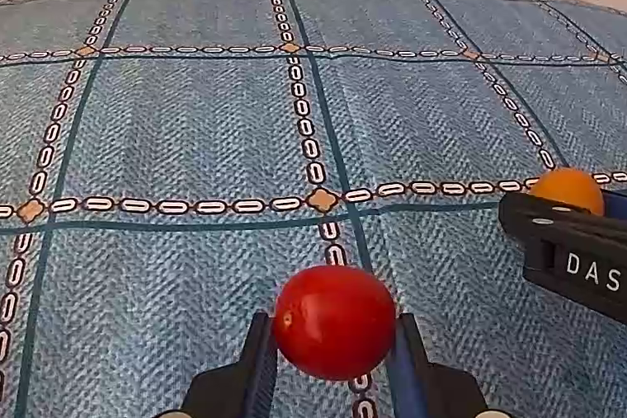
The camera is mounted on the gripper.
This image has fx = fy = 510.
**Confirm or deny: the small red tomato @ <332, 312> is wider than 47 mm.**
no

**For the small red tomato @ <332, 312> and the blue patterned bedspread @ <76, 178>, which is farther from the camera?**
the blue patterned bedspread

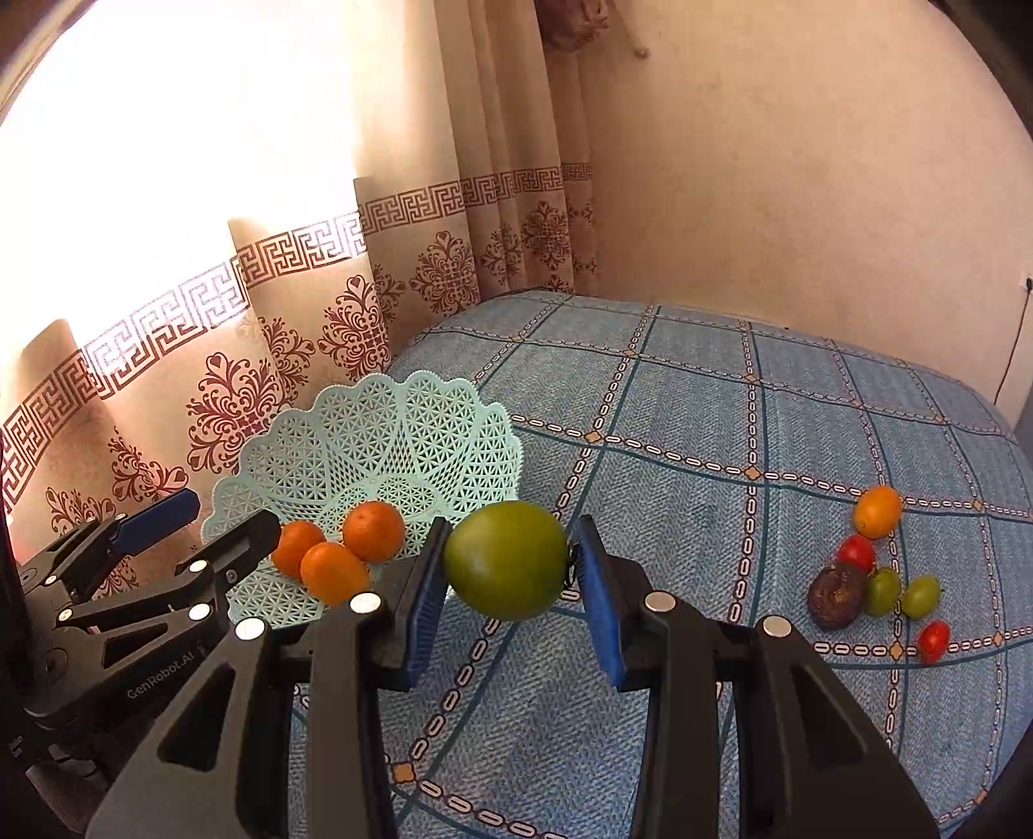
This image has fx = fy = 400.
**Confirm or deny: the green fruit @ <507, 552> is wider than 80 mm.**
no

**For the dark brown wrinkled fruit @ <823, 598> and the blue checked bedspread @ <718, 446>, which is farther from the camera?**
the blue checked bedspread

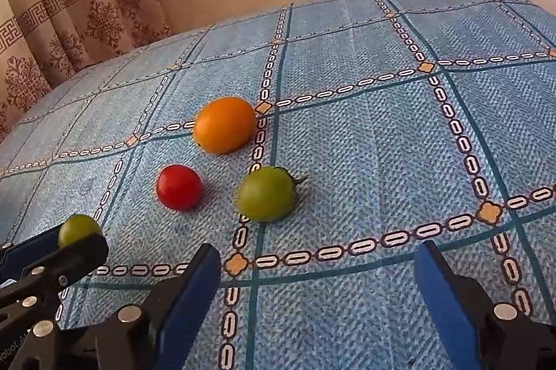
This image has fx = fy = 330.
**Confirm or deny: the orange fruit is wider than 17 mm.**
yes

